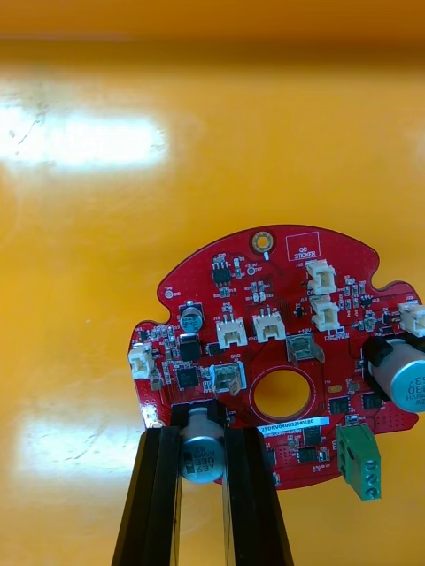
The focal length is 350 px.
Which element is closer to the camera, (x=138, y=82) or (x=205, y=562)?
(x=138, y=82)

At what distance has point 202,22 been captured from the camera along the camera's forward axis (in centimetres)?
11.5

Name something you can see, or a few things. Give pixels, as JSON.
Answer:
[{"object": "grey cylinder", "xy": [201, 455]}]

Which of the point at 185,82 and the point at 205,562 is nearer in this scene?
the point at 185,82

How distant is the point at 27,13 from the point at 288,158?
99 millimetres

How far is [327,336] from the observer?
0.12m

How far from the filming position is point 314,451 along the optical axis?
131 millimetres

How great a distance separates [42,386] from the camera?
0.446ft

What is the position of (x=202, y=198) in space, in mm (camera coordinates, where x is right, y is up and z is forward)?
(-1, 27, 126)

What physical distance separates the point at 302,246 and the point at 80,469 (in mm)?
127

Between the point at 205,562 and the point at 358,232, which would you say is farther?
the point at 205,562

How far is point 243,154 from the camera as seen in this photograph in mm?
124

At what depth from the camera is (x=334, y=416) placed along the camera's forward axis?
0.425 ft

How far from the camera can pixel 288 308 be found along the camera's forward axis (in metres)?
0.12

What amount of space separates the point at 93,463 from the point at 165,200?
4.39 inches

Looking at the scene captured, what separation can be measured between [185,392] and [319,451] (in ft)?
0.19

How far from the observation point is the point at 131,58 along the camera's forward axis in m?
0.12

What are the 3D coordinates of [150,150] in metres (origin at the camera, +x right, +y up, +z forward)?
(-0.019, 0.043, 0.122)
